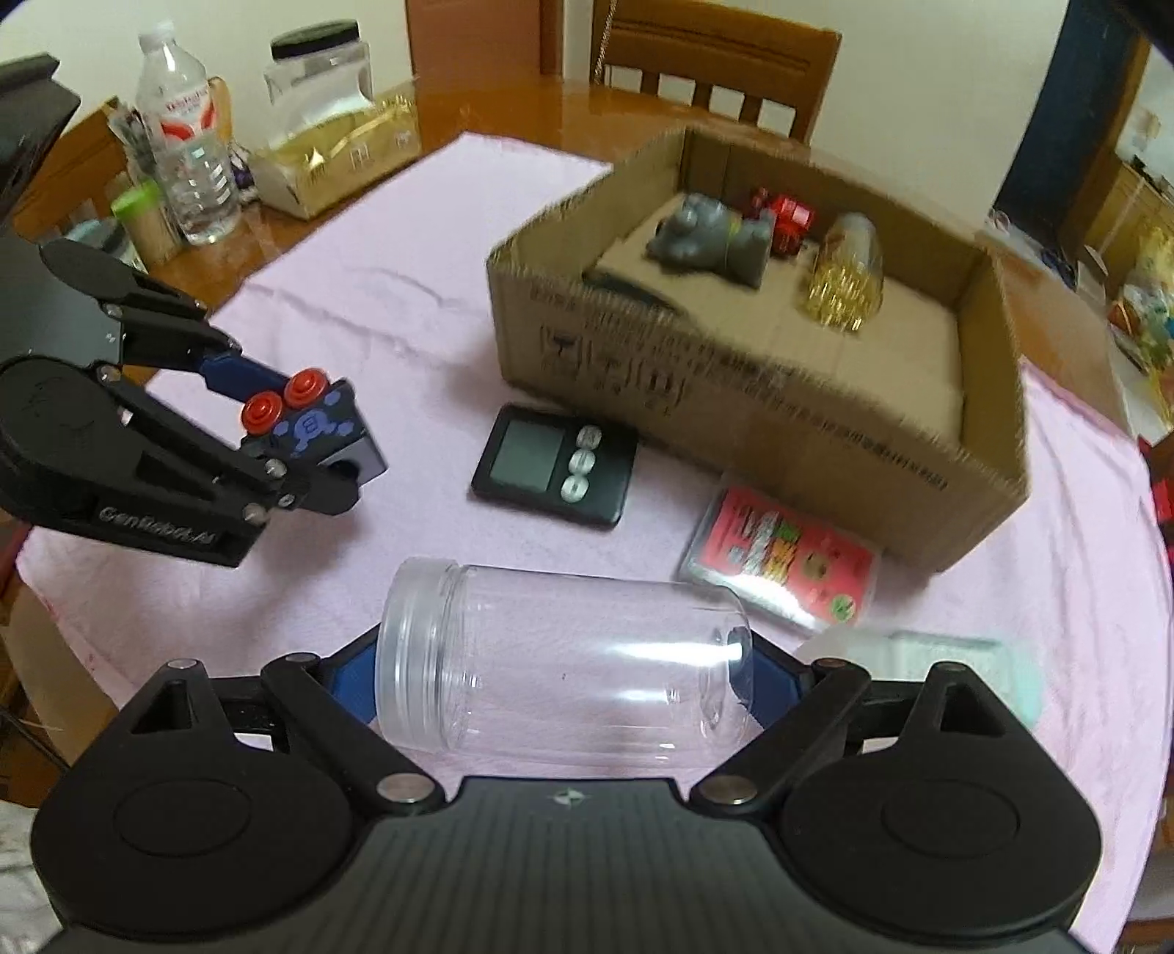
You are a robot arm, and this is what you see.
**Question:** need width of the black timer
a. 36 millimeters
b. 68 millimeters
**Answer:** b.

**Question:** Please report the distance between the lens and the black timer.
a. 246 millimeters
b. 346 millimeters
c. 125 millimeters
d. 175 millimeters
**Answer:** a.

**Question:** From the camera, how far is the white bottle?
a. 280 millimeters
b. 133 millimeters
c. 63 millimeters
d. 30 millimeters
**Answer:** a.

